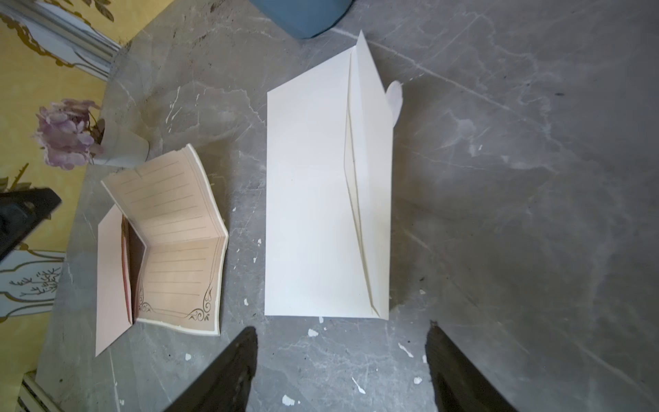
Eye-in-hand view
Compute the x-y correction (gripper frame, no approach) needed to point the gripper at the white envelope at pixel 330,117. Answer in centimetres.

Left: 0.8 centimeters; up: 6.1 centimeters

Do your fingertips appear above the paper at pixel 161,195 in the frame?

No

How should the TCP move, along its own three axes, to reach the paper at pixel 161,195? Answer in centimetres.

Left: 21.3 centimeters; down: 2.4 centimeters; forward: 19.0 centimeters

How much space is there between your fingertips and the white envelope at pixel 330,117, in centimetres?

18.0 centimeters

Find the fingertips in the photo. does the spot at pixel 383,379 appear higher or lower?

Lower

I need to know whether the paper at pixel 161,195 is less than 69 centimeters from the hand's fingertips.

Yes

